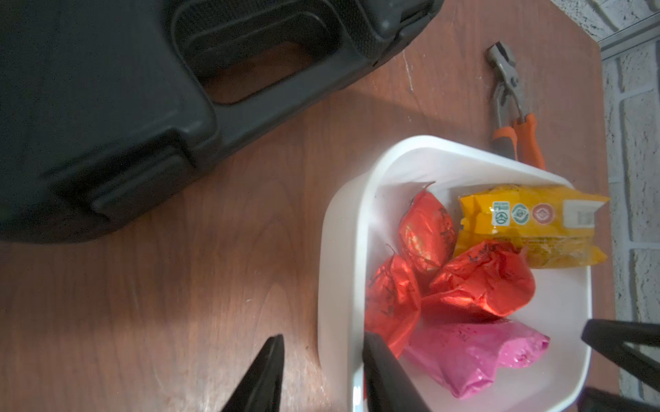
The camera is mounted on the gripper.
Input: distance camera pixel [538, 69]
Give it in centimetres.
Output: 32.2 cm.
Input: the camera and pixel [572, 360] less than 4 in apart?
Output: No.
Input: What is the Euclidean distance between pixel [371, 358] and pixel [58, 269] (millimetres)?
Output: 143 mm.
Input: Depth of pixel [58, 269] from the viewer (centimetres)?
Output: 10.6 cm.
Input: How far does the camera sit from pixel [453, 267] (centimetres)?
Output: 16.3 cm.
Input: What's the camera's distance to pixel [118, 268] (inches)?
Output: 4.5 in.
